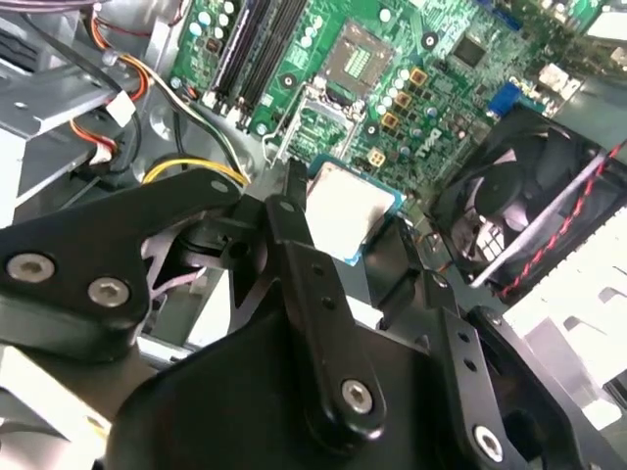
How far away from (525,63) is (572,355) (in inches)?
9.52

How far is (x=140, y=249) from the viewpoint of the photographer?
77mm

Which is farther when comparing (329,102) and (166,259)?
(329,102)

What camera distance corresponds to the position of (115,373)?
0.065 m

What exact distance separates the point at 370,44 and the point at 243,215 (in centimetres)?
21.8

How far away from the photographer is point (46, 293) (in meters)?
0.060

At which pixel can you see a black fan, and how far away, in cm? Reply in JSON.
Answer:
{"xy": [519, 210], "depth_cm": 21.3}

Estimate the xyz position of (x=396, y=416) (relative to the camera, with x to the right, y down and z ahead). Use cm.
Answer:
(1.6, 3.5, 7.3)

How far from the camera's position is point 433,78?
290 millimetres

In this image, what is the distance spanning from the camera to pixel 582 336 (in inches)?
16.82

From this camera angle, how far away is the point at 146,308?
6.7cm

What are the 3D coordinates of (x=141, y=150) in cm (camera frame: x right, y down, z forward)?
(-14.7, -7.0, 33.3)

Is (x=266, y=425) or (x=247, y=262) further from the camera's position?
(x=247, y=262)

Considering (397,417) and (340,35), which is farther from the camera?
(340,35)

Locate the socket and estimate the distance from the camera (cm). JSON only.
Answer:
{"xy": [361, 54], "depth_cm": 28.0}

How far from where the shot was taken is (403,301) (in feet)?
0.413

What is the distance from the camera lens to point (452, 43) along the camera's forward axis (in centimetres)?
27.7

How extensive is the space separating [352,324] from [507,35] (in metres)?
0.283

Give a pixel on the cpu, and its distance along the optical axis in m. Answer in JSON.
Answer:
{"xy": [345, 210], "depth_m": 0.150}

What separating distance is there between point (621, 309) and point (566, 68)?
28.4 cm
